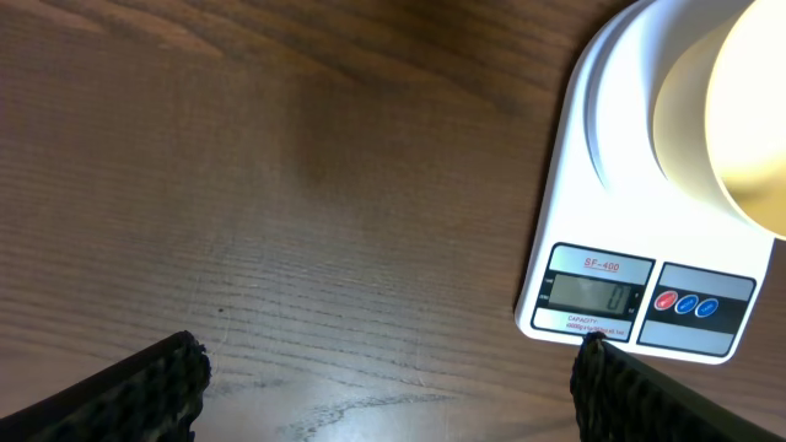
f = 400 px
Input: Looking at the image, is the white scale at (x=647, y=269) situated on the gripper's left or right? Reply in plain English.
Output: The white scale? right.
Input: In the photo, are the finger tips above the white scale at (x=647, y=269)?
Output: No.
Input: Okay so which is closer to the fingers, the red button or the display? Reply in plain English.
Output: The display, it's closer.
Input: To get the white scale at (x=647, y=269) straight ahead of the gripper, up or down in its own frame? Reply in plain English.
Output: Shift down.
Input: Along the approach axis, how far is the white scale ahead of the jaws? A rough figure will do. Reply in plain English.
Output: 132 millimeters ahead.
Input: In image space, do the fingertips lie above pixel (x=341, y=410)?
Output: Yes.
